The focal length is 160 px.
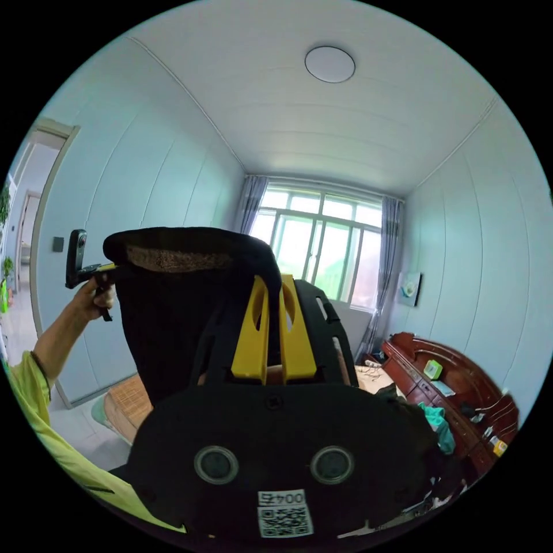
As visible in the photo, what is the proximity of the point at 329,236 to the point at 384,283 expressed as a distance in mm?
1186

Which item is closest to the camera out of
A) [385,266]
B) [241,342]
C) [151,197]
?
[241,342]

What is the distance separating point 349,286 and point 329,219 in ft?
3.814

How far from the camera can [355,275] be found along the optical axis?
2406 millimetres

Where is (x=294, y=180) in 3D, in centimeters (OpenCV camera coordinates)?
(31.5, -181.2, 257.6)

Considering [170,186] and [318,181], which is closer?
[170,186]

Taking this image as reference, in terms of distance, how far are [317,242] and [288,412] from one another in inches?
106.55

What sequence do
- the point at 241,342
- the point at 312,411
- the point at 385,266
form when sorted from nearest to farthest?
the point at 312,411, the point at 241,342, the point at 385,266

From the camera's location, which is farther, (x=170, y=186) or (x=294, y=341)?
(x=170, y=186)

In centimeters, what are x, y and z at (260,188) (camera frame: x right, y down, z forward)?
(-29.4, -168.8, 266.3)

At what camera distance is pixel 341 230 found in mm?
2502

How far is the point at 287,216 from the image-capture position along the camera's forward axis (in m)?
2.718

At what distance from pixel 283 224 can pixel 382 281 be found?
6.265 feet

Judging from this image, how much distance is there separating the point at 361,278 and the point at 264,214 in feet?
6.643

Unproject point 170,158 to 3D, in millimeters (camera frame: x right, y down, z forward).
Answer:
(-1121, -1288, 1167)

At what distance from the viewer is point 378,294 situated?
2.217 meters

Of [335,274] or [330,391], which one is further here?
[335,274]

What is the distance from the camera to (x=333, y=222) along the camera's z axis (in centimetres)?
252.6

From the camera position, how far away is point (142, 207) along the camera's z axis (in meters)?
1.087

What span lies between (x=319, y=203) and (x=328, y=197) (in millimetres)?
191

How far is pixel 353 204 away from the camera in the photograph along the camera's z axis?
8.113 feet

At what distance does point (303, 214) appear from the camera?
8.648 ft

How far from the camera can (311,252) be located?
2587 millimetres
